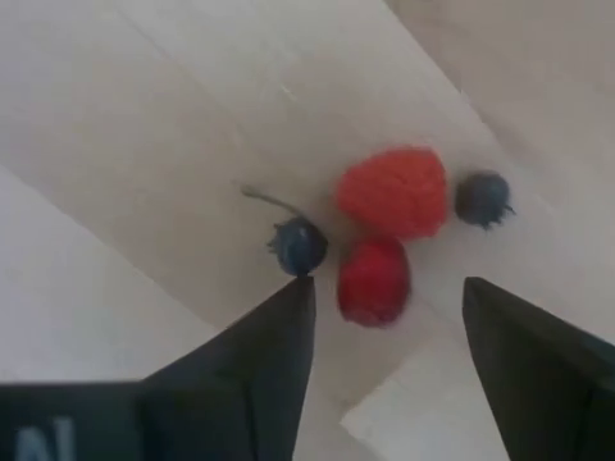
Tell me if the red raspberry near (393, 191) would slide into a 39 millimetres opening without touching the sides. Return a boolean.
True

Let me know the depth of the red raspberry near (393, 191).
~98 millimetres.

